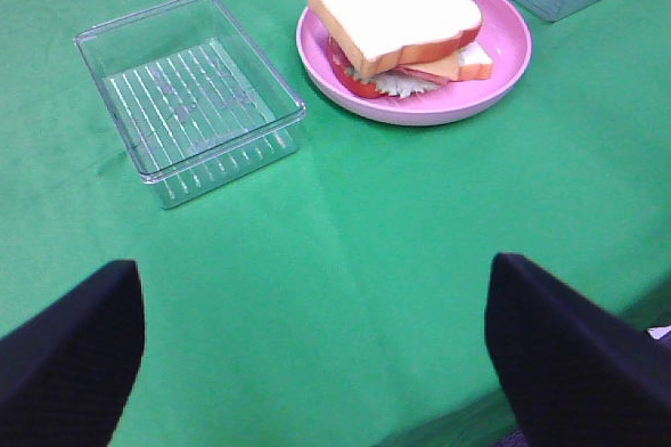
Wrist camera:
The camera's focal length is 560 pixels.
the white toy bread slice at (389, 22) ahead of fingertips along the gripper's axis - 38.2 centimeters.
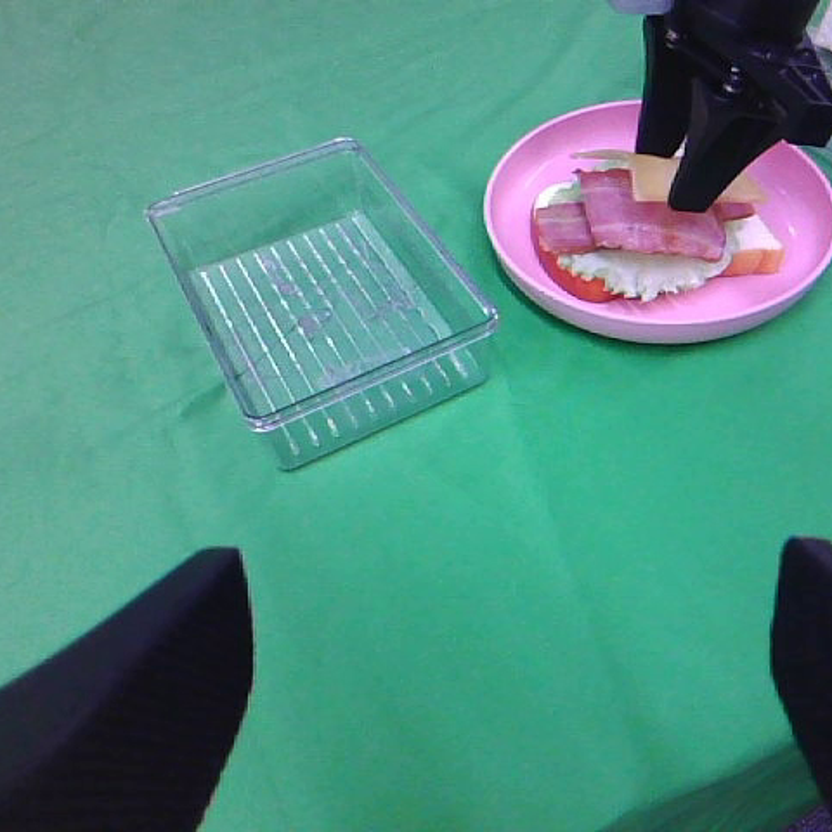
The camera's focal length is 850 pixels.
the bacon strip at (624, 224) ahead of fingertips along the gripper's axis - 36.8 centimeters.
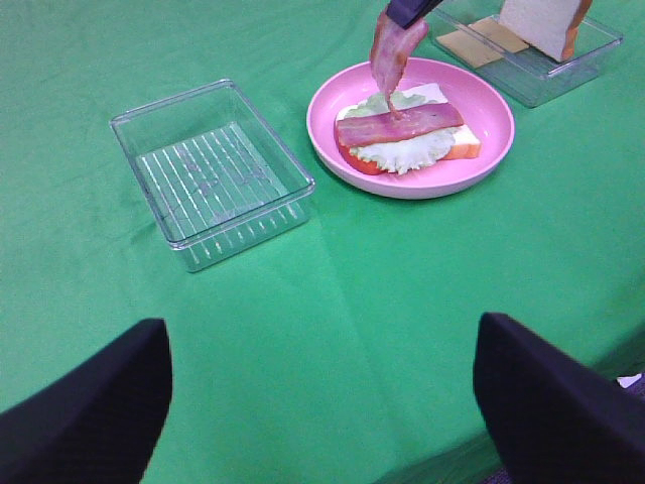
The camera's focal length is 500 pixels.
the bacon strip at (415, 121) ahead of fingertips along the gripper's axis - 40.3 centimeters.
